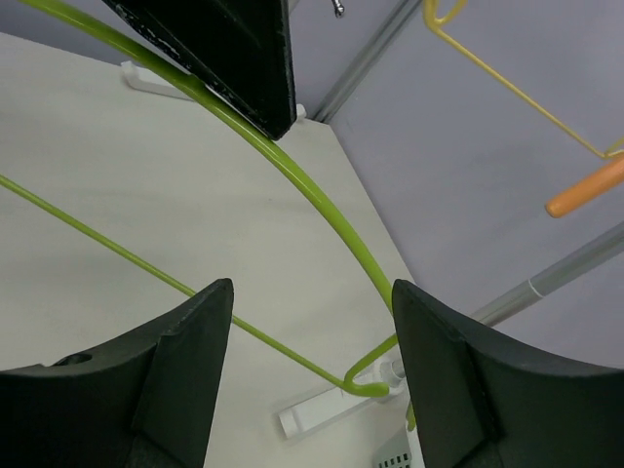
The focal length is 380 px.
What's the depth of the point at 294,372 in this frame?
Roughly 46 cm.
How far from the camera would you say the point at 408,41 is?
I'd estimate 76 cm.
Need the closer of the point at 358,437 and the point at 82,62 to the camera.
the point at 358,437
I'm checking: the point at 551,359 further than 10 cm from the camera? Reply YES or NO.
NO
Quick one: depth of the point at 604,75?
That's 53 cm.
